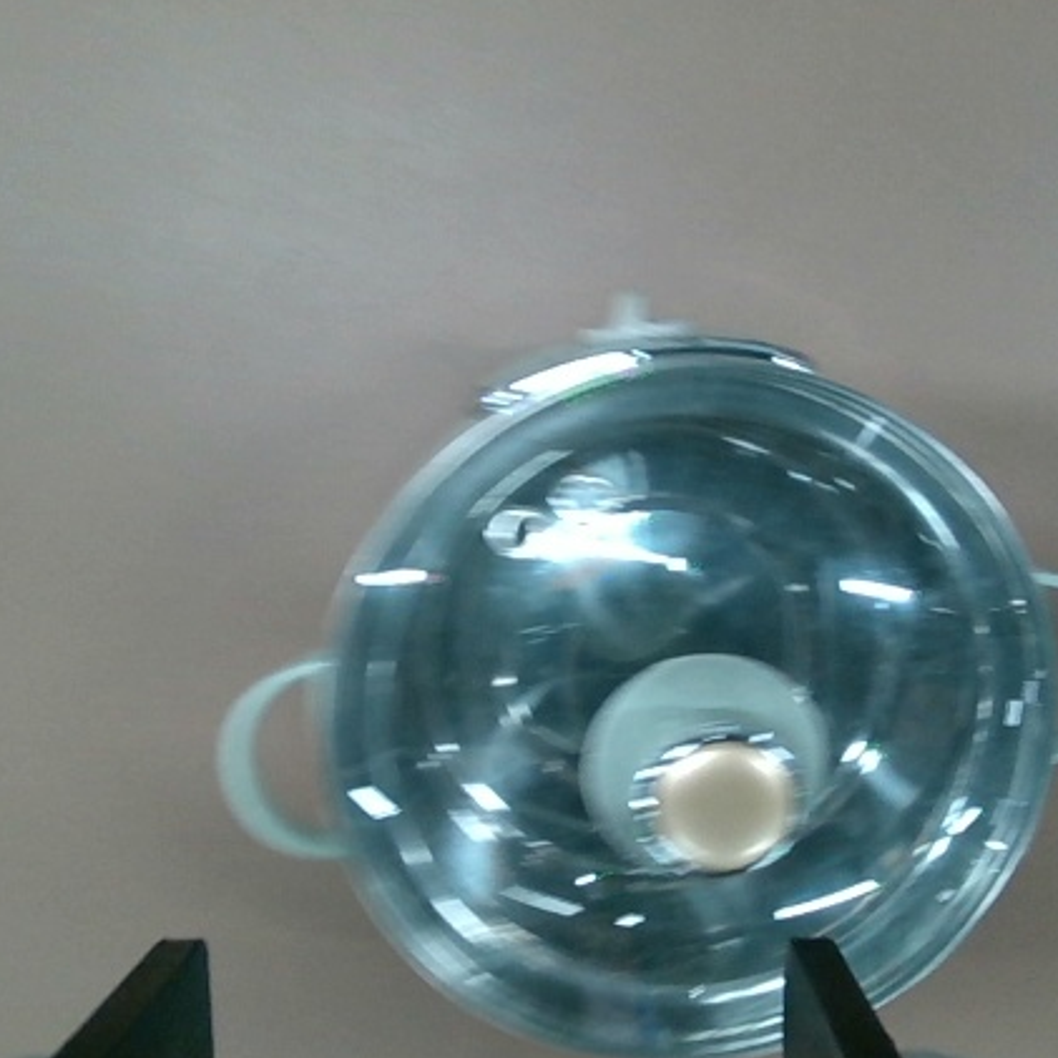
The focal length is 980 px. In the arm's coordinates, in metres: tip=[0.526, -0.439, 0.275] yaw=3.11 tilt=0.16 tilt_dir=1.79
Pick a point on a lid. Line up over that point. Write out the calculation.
Lid: pixel (730, 762)
Going straight down, the gripper lands at: (512, 578)
Error right in the picture: about 0.057 m
Error up in the picture: about -0.005 m
Picture right, in the arm's axes = (cos(yaw), sin(yaw)) = (cos(3.11), sin(3.11)) = (-1.000, 0.032)
Picture up, in the arm's axes = (-sin(yaw), cos(yaw)) = (-0.032, -1.000)
Move = error right * picture right + error up * picture up = 0.057 * (-1.000, 0.032) + (-0.005) * (-0.032, -1.000) = (-0.057, 0.007) m
Target = tip + move = (0.526, -0.439) + (-0.057, 0.007) = (0.469, -0.432) m
Length of the move = sqrt((-0.057)^2 + 0.007^2) = 0.057 m
Already lined up (within 0.02 m)? 0.057 >= 0.02, so no
